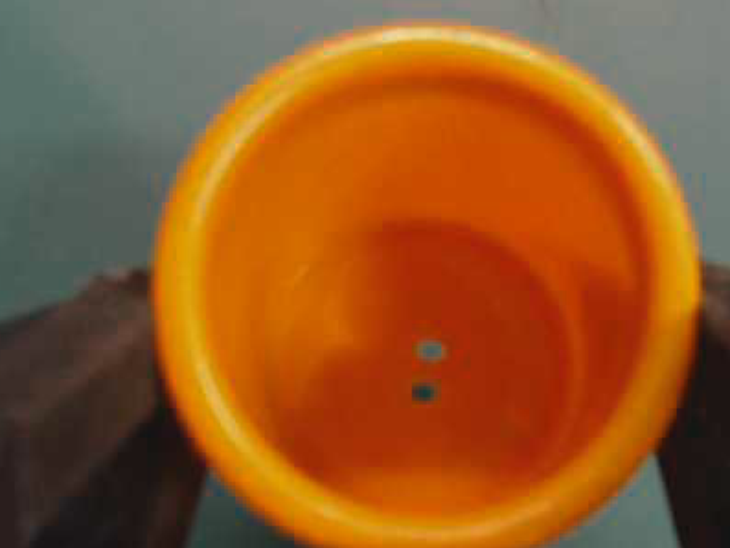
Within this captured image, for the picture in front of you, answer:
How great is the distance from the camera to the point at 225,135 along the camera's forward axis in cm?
12.5

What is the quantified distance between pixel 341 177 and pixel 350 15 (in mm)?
61

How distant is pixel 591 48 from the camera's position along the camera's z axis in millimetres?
199

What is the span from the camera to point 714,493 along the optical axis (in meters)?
0.120

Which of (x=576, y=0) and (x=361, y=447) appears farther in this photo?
(x=576, y=0)

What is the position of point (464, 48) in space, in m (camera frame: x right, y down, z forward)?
(0.011, -0.025, 0.129)

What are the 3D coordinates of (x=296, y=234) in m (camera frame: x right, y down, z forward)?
(-0.009, -0.005, 0.152)

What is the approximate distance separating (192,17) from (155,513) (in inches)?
4.11

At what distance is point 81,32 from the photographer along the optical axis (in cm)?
20.3

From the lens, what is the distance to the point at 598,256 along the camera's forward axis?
13.9 cm

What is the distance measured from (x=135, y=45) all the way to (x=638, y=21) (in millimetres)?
88

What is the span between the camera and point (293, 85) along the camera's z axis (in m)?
0.128

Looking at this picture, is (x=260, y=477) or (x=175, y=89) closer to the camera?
(x=260, y=477)

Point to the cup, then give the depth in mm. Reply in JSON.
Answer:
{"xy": [427, 289], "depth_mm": 163}

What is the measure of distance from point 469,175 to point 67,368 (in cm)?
6.8

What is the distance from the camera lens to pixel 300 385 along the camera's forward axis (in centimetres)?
16.0

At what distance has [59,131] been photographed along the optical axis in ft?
0.644
